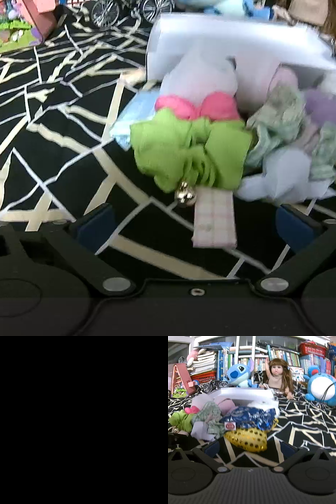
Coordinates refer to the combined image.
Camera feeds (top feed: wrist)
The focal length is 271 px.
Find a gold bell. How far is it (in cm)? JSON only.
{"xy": [185, 193], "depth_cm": 16.9}
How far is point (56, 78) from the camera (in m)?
0.313
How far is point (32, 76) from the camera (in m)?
0.319
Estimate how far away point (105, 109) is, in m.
0.265
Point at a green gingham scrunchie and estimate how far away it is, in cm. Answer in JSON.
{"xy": [285, 119], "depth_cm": 18.5}
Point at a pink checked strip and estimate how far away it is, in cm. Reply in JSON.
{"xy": [214, 221], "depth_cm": 16.2}
